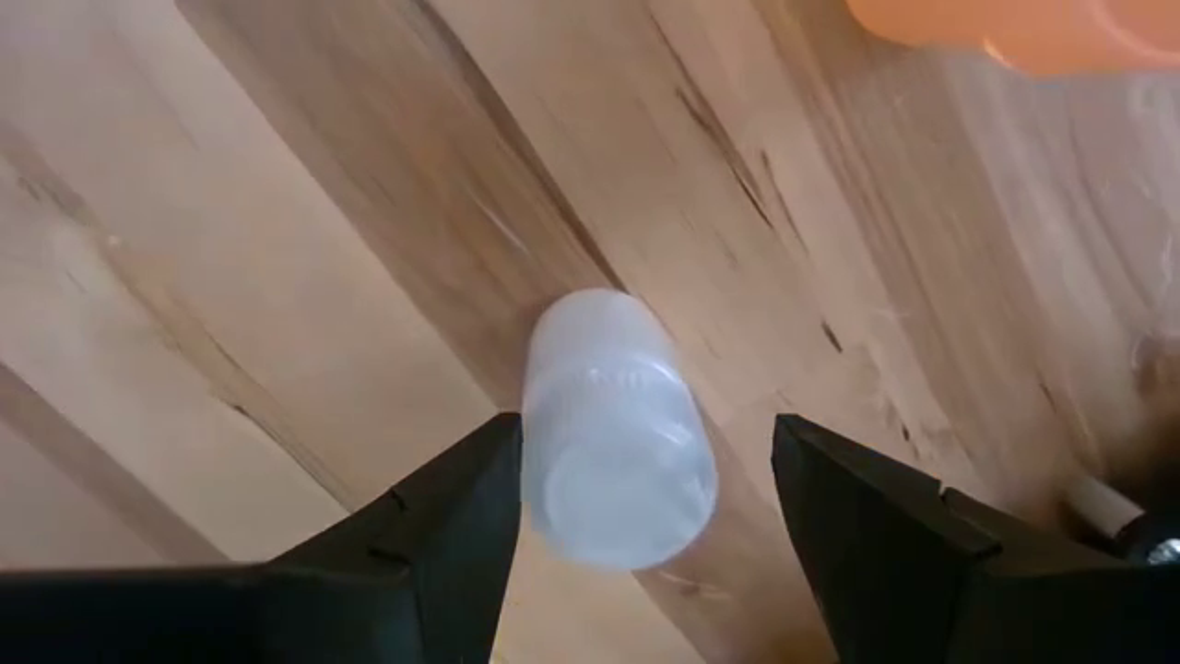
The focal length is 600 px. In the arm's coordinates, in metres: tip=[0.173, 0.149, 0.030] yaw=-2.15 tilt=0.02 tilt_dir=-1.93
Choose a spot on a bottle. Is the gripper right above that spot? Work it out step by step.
Bottle: pixel (620, 471)
Where the gripper would land: (657, 435)
Offset right in the image: about -0.007 m
Offset up in the image: about -0.001 m
Image right, in the arm's axes = (cos(yaw), sin(yaw)) = (cos(-2.15), sin(-2.15)) = (-0.547, -0.837)
Image up, in the arm's axes = (-sin(yaw), cos(yaw)) = (0.837, -0.547)
Move = offset right * image right + offset up * image up = -0.007 * (-0.547, -0.837) + (-0.001) * (0.837, -0.547) = (0.003, 0.006) m
Goal = tip + move = (0.173, 0.149) + (0.003, 0.006) = (0.176, 0.155) m
Distance to move = sqrt(0.003^2 + 0.006^2) = 0.007 m
Lined up (within 0.02 m)? 0.007 < 0.02, so yes
